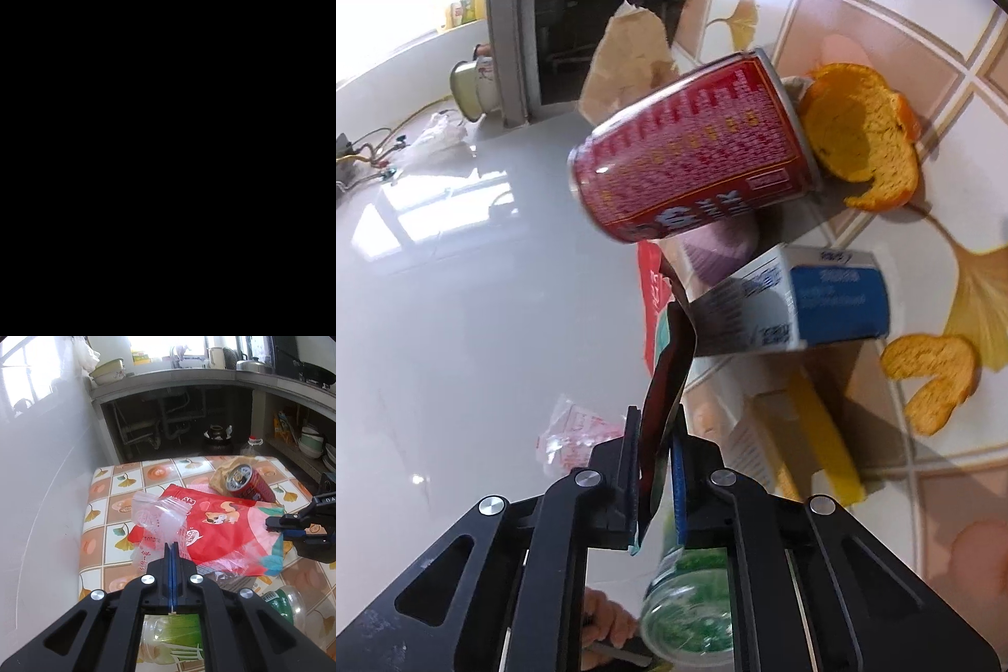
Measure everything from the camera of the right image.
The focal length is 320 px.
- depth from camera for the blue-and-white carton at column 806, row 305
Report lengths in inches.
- 3.9in.
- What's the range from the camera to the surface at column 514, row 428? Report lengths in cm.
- 40.3cm.
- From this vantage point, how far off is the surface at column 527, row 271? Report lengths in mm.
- 506mm.
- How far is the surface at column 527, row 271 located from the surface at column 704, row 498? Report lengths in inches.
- 20.9in.
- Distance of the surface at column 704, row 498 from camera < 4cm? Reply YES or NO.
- NO.
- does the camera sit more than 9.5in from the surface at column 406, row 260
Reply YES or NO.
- YES.
